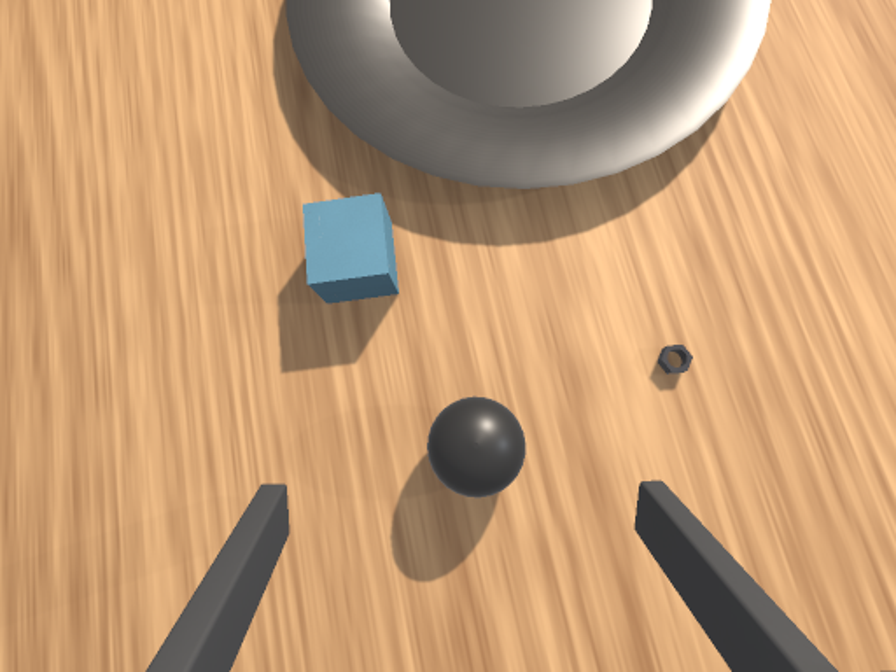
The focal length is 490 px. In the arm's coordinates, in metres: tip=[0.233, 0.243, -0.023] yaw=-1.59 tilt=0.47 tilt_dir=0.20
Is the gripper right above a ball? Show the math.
Ball: pixel (476, 447)
Where the gripper would land: (468, 491)
Error right in the picture ≈ 0.003 m
Error up in the picture ≈ 0.013 m
Picture right, in the arm's axes = (cos(yaw), sin(yaw)) = (cos(-1.59), sin(-1.59)) = (-0.019, -1.000)
Picture up, in the arm's axes = (-sin(yaw), cos(yaw)) = (1.000, -0.019)
Move = error right * picture right + error up * picture up = 0.003 * (-0.019, -1.000) + 0.013 * (1.000, -0.019) = (0.013, -0.003) m
Goal = tip + move = (0.233, 0.243) + (0.013, -0.003) = (0.246, 0.240) m
Length of the move = sqrt(0.013^2 + (-0.003)^2) = 0.013 m
Lined up (within 0.02 m)? 0.013 < 0.02, so yes
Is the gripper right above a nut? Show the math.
Nut: pixel (683, 356)
Where the gripper would land: (468, 491)
Error right in the picture ≈ 0.078 m
Error up in the picture ≈ 0.045 m
Picture right, in the arm's axes = (cos(yaw), sin(yaw)) = (cos(-1.59), sin(-1.59)) = (-0.019, -1.000)
Picture up, in the arm's axes = (-sin(yaw), cos(yaw)) = (1.000, -0.019)
Move = error right * picture right + error up * picture up = 0.078 * (-0.019, -1.000) + 0.045 * (1.000, -0.019) = (0.044, -0.079) m
Goal = tip + move = (0.233, 0.243) + (0.044, -0.079) = (0.277, 0.164) m
Length of the move = sqrt(0.044^2 + (-0.079)^2) = 0.090 m
Lined up (within 0.02 m)? 0.090 >= 0.02, so no
